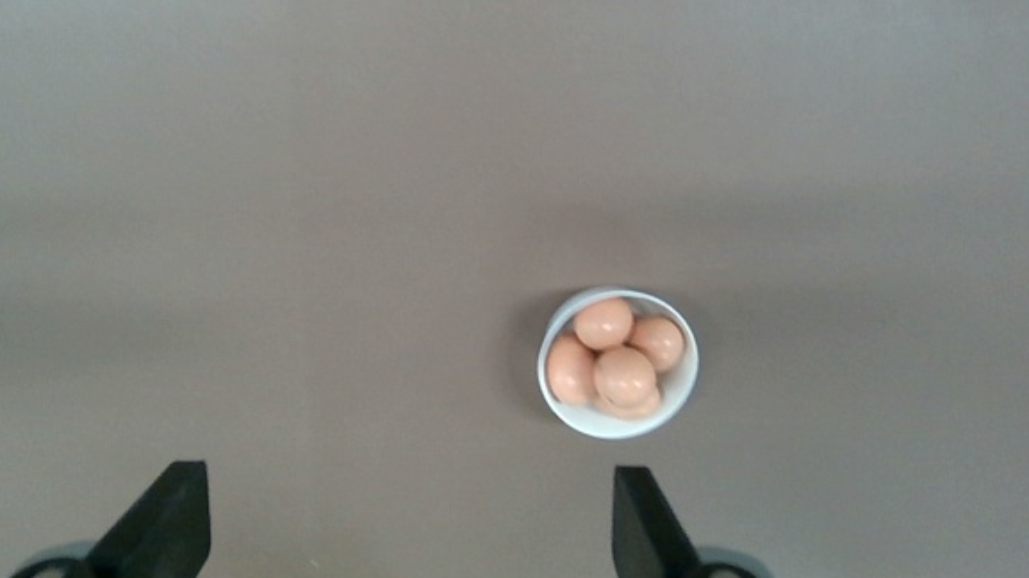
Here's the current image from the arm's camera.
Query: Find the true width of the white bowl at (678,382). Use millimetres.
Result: Roughly 120 millimetres.
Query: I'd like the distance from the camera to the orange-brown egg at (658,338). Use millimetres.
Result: Somewhere near 506 millimetres.
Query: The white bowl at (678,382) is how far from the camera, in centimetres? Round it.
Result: The white bowl at (678,382) sits about 52 centimetres away.
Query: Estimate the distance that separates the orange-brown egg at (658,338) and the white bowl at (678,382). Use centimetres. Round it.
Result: Around 4 centimetres.
